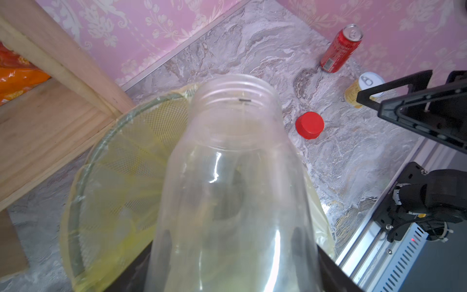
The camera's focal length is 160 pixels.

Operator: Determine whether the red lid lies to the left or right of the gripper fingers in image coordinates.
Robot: right
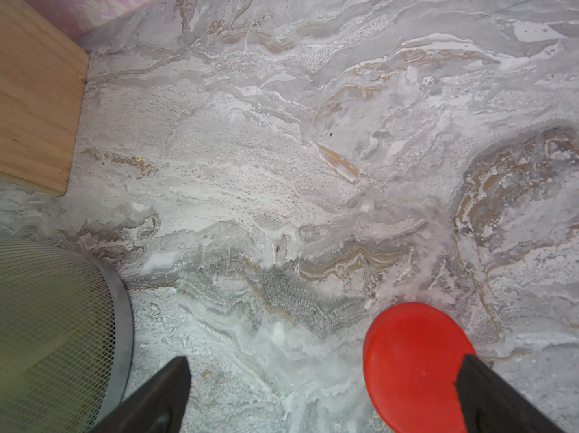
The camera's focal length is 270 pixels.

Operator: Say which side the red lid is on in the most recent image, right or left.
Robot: right
